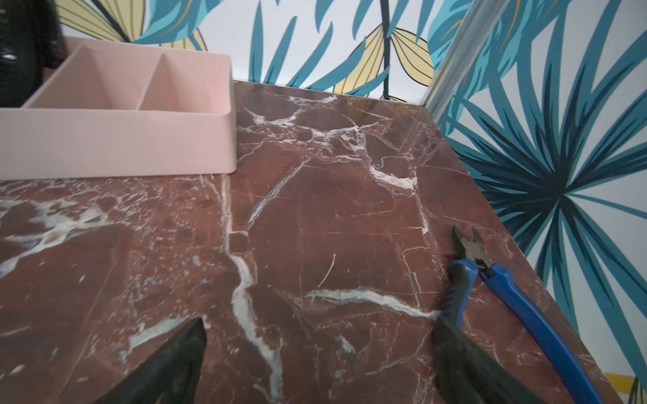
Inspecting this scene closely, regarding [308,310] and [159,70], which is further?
[159,70]

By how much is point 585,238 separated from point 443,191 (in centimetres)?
14.6

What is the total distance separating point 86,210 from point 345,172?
0.26m

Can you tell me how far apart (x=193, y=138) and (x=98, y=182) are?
0.10 meters

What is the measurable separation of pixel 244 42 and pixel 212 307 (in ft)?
1.24

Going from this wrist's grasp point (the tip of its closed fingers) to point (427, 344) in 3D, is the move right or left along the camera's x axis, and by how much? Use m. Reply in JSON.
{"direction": "right", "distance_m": 0.088}

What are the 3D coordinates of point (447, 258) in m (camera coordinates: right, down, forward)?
(0.136, 0.059, 0.238)

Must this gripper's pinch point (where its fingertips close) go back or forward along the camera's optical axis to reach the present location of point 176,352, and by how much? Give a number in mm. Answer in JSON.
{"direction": "back", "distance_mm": 19}

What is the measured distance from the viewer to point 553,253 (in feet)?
0.91

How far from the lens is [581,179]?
0.834ft

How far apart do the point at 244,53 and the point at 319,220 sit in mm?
318

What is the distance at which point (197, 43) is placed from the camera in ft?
1.21

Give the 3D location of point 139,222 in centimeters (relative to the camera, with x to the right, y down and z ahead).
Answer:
(-15.8, 1.9, 20.1)

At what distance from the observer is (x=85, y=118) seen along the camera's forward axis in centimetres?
17.4

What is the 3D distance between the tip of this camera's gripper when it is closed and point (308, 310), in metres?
0.09

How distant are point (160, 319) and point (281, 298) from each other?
0.09 m

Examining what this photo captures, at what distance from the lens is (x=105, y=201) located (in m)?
0.21

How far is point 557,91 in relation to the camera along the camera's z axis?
27.7cm

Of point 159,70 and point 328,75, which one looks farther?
point 328,75

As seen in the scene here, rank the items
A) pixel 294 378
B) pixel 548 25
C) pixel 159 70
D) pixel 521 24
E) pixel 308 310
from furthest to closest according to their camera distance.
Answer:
1. pixel 521 24
2. pixel 548 25
3. pixel 159 70
4. pixel 308 310
5. pixel 294 378

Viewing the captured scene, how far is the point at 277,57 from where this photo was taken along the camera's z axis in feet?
1.30

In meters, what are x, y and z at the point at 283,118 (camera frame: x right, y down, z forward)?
(-0.050, -0.110, 0.334)

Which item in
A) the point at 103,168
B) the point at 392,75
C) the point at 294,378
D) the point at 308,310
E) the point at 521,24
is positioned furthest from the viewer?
the point at 392,75

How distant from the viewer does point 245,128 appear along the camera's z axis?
0.30m

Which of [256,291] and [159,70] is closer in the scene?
[256,291]

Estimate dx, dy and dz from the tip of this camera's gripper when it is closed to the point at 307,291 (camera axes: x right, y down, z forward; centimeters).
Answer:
(-0.9, 2.2, 9.7)

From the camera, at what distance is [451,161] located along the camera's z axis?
0.35 m
